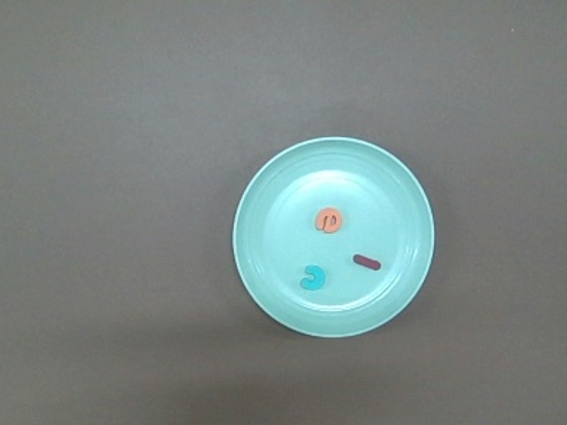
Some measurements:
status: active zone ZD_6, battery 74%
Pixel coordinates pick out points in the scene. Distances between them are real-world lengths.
Question: For the log: distance between the spot at x=211, y=2 and the spot at x=412, y=411?
Answer: 46.4cm.

Question: Measure the straight-line distance from the spot at x=174, y=320 to the green plate at pixel x=292, y=194.
Answer: 17.7cm.

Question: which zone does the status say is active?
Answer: the active zone is ZD_6.

Question: the spot at x=332, y=380 further than 100cm from cam
(Y/N)
Answer: N.

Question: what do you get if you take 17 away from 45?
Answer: 28

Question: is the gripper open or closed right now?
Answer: i can't tell, since no part of the gripper is visible in the photo.

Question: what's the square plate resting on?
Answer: the plate is round, and it's on a plain grey-brown surface.

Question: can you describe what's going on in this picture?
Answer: a round, light teal plate sits on a plain grey-brown surface, seen from above. on it are three small pieces: an orange one shaped like a letter or number, a curved blue one and a dark maroon bar.

Question: Depth to the spot at x=31, y=211, please.
Answer: 56.6cm.

